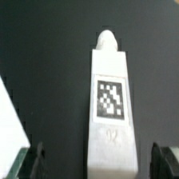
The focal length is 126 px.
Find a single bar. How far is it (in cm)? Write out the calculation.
Location: (108, 120)
Edge pixels: (90, 104), (130, 104)
Span in the image = 130 - 90 = 40 px
Actual span: about 3.0 cm
Distance from the camera = focal length * actual span / span in the image = 126 * 3.0 / 40 = 9.4 cm
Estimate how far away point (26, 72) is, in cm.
14.5
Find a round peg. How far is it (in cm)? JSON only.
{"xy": [108, 38], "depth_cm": 12.9}
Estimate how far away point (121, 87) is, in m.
0.10
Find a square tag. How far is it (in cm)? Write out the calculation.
Location: (109, 100)
Edge pixels: (93, 99), (126, 99)
Span in the image = 126 - 93 = 33 px
Actual span: about 2.5 cm
Distance from the camera = focal length * actual span / span in the image = 126 * 2.5 / 33 = 9.5 cm
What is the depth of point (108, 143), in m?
0.08
